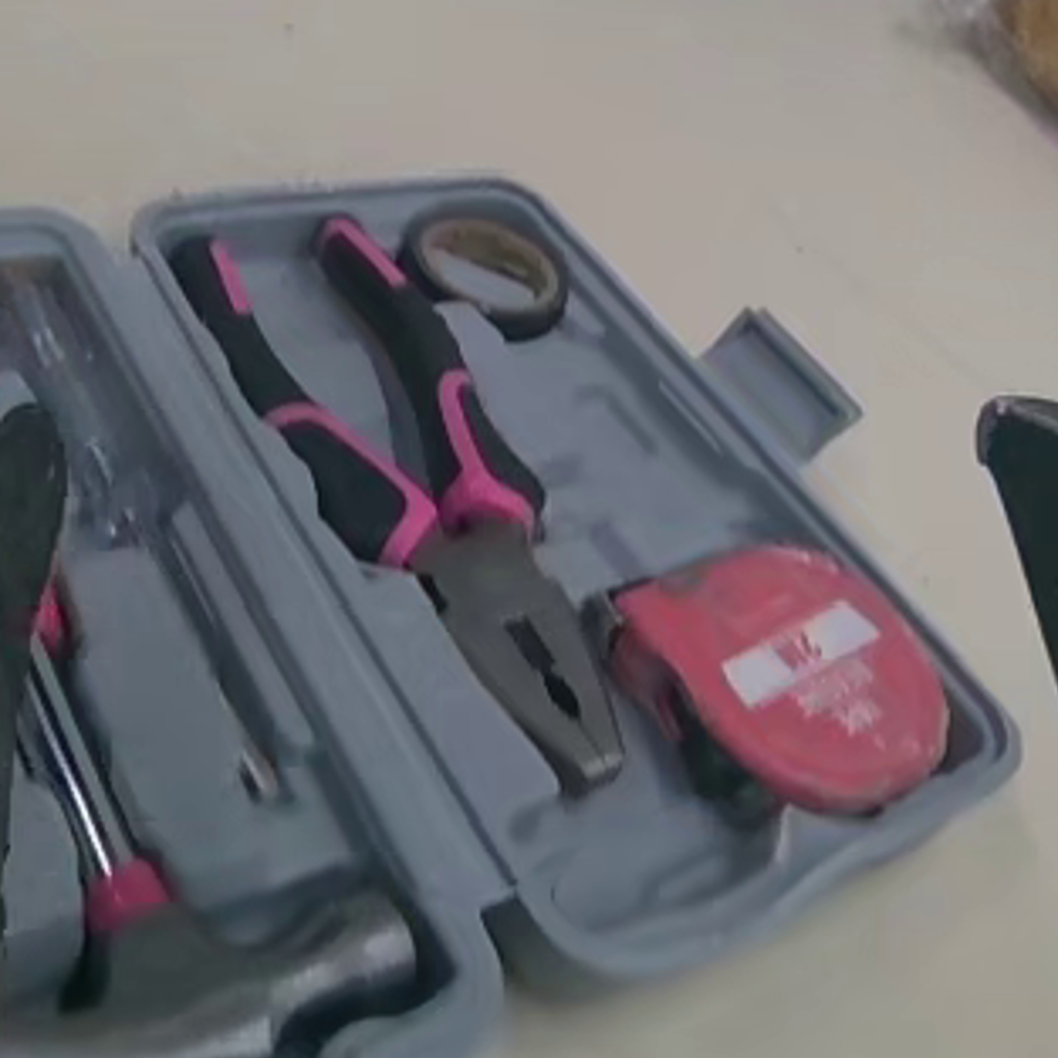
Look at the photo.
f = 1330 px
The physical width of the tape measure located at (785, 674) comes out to 64 mm.
